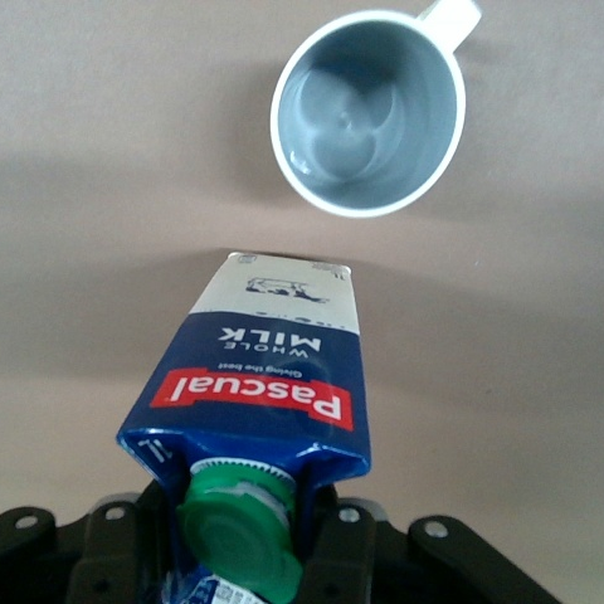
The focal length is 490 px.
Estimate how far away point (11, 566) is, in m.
0.097
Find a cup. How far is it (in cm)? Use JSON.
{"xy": [369, 107], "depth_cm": 29.3}
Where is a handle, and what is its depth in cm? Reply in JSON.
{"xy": [449, 19], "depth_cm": 20.6}
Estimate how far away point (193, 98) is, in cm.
29.3
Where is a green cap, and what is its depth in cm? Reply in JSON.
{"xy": [238, 508], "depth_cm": 11.0}
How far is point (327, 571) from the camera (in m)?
0.088
